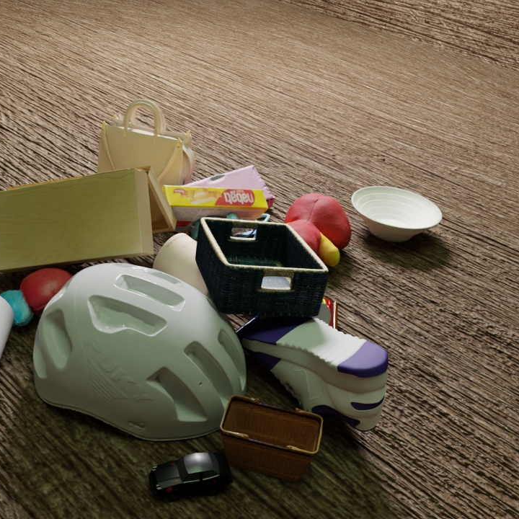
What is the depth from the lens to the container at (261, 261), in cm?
92.7
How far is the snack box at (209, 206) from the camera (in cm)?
115.2
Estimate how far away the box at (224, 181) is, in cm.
127.1
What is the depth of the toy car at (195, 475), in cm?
73.5
